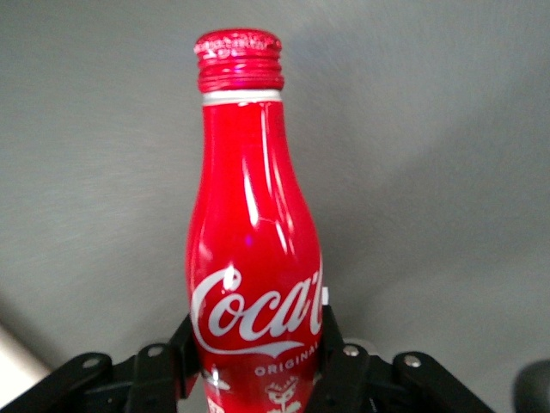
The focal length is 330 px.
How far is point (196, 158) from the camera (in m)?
0.170
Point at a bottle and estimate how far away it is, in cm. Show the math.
Position in the image: (254, 268)
Opposite edges: (191, 220), (312, 220)
Size in the image = 312 - 191 = 121 px
True size ≈ 4.0 cm
Depth = focal length × true size / size in the image = 330 × 4.0 / 121 = 10.9 cm
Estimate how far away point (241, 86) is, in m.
0.099
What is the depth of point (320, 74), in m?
0.160
